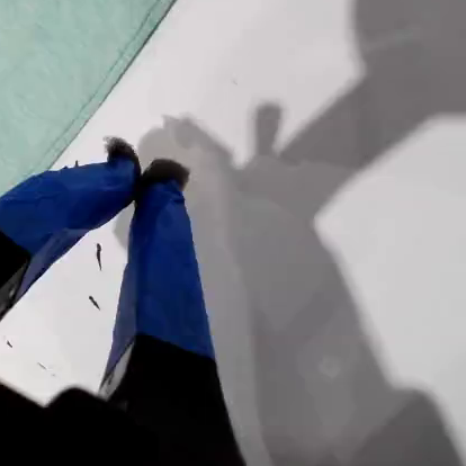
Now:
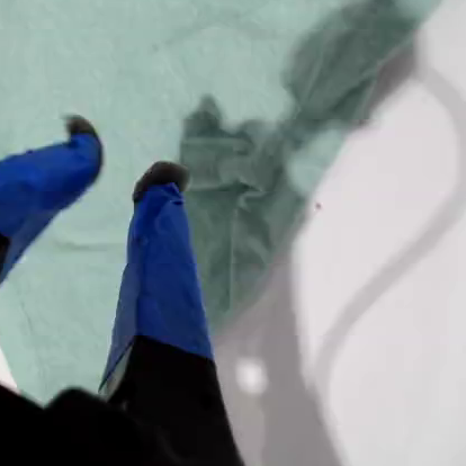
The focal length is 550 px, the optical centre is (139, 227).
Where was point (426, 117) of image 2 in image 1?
out of view
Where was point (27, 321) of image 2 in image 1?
out of view
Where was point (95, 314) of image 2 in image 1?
out of view
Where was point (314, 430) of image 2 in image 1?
[287, 195]
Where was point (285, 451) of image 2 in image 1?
[250, 248]
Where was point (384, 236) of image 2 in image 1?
out of view
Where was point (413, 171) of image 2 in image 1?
out of view
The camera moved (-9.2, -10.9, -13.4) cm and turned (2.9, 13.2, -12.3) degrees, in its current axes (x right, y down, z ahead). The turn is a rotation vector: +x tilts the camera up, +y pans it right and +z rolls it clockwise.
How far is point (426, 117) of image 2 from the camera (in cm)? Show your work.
In image 1: out of view, so can't triangulate
Depth ≈ 28.1 cm
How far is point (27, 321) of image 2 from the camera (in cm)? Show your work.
In image 1: out of view, so can't triangulate
Depth ≈ 40.2 cm
